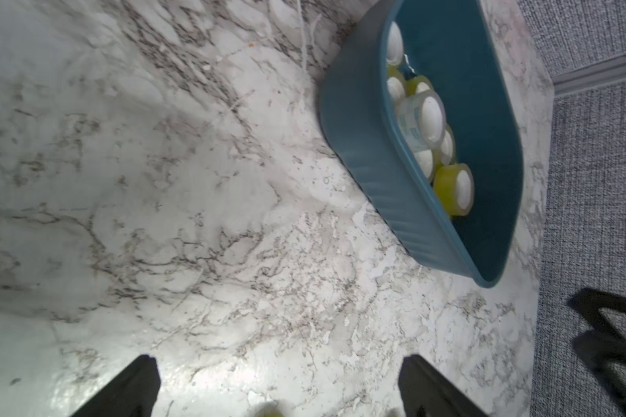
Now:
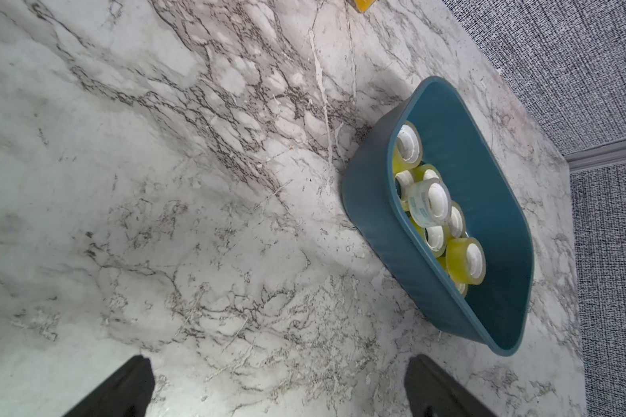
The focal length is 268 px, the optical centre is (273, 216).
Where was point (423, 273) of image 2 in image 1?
[412, 205]
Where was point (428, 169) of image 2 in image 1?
[421, 82]
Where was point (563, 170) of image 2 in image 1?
[548, 94]
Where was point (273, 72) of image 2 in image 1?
out of view
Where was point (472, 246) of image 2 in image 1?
[462, 174]
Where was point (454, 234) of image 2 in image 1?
[443, 161]
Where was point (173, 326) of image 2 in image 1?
[98, 288]
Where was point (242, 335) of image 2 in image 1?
[197, 290]
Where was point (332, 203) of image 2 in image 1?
[307, 123]
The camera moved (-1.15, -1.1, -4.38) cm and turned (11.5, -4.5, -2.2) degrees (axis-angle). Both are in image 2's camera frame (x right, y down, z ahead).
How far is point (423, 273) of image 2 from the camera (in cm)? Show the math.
In image 1: (412, 205)
Lens distortion: small
Corrected for the turn = (412, 205) rotated by (-11.5, 4.5, 2.2) degrees = (442, 266)
Disparity in x = 442 - 423 = 19 px
Pixels from centre = 442 - 273 = 169 px
Depth = (focal length · move right - pixels from centre · move ahead) / disparity = (268 · (-1.15) - 169 · (-4.38)) / 19 = (-308.2 - (-740.22)) / 19 = 432.02 / 19 = 22.7 cm
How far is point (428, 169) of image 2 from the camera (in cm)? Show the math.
In image 1: (421, 82)
Lens distortion: small, but non-square pixels can throw off triangulation
Estimated depth ≈ 29.6 cm
